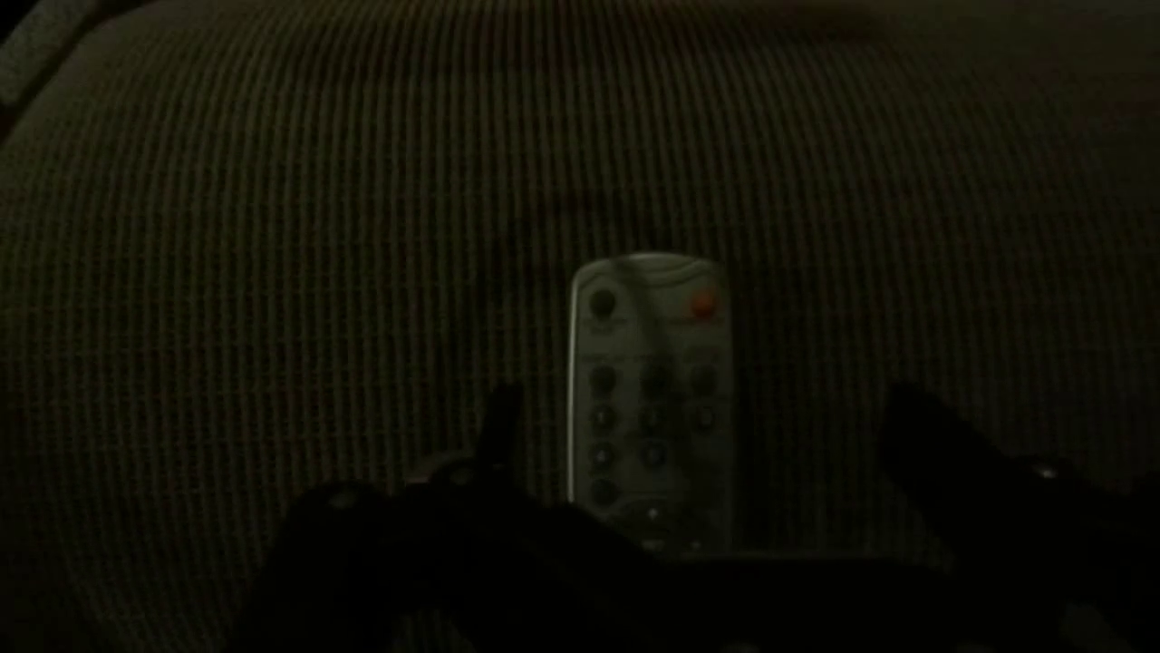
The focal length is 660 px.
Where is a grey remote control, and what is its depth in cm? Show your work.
Location: (651, 362)
Edges: (566, 402), (733, 402)
Size in pixels = 733 - 566 = 167 px
Physical size: about 4.8 cm
Distance from the camera = focal length * physical size / size in pixels = 660 * 4.8 / 167 = 19.0 cm
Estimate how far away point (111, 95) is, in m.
0.231
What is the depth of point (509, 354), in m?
0.203
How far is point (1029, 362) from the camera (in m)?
0.202
